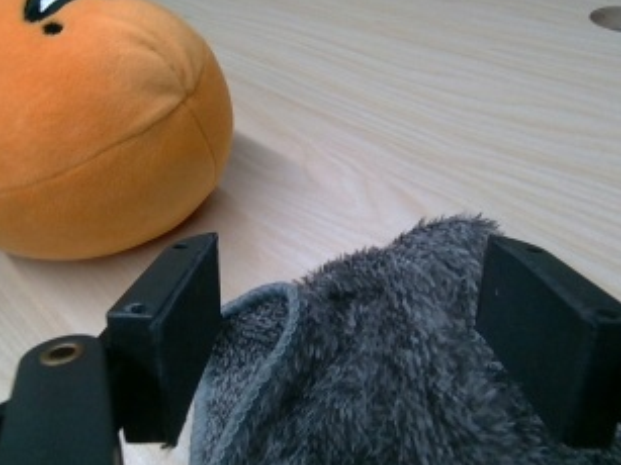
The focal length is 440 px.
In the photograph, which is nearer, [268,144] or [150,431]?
[150,431]

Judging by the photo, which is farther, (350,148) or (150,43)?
(350,148)

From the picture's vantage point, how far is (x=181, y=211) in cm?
19.1

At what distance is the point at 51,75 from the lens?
0.146 metres

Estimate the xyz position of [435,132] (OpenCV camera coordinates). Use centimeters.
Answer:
(7.2, -5.8, 25.2)

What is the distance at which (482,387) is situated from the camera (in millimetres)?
117

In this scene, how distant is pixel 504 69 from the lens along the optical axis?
11.55 inches

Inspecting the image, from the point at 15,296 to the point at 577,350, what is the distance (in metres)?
0.217

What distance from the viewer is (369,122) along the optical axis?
0.266 meters

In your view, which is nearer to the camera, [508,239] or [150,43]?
[508,239]

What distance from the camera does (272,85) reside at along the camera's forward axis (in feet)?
1.005

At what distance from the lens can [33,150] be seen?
148mm

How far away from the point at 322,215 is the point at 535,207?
0.099m

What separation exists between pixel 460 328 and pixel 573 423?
60 mm

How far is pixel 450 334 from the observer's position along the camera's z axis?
128 mm

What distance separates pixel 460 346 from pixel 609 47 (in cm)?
28.9

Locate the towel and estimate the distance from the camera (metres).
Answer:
[385,360], 0.130 metres

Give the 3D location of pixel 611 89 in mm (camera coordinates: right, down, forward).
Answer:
(183, -87, 266)
